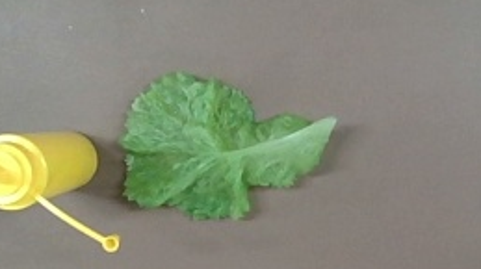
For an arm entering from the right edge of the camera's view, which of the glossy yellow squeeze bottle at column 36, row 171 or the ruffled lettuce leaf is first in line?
the ruffled lettuce leaf
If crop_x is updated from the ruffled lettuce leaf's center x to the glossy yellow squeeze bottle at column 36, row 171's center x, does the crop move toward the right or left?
left
